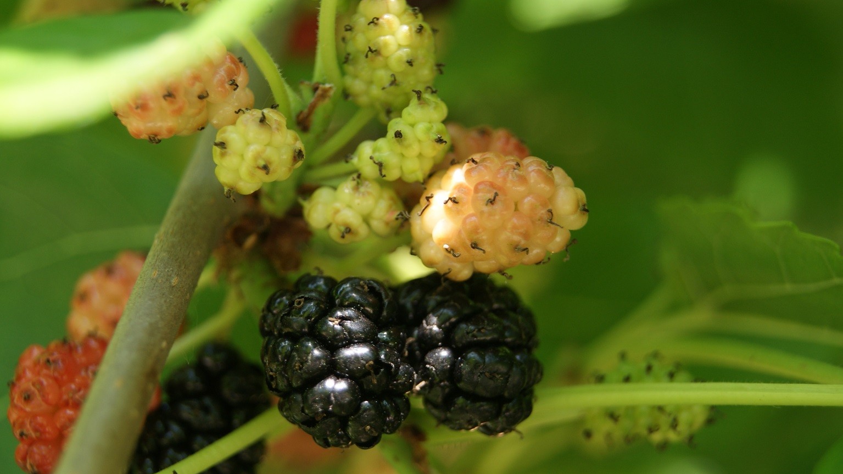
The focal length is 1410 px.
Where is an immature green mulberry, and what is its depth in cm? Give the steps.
Position in the image: (645, 416)
Opposite edges: (585, 419), (710, 407)
Span in pixels = sqrt((710 - 585)^2 + (419 - 407)^2) = 126 px
Physical span ≈ 1.2 cm
Distance = focal length * physical span / span in pixels = 1410 * 1.2 / 126 = 13.4 cm
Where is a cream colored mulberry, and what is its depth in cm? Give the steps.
Position in the image: (496, 214)
Opposite edges: (411, 233), (584, 195)
Span in pixels = sqrt((584 - 411)^2 + (233 - 195)^2) = 177 px
Physical span ≈ 1.5 cm
Distance = focal length * physical span / span in pixels = 1410 * 1.5 / 177 = 11.9 cm
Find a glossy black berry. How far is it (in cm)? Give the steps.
Position in the image: (336, 359)
Opposite edges: (304, 275), (371, 445)
Span in pixels = sqrt((371 - 304)^2 + (445 - 275)^2) = 183 px
Physical span ≈ 1.6 cm
Distance = focal length * physical span / span in pixels = 1410 * 1.6 / 183 = 12.3 cm
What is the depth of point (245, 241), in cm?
13.3
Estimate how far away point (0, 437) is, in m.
0.150
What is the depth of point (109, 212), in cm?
17.3
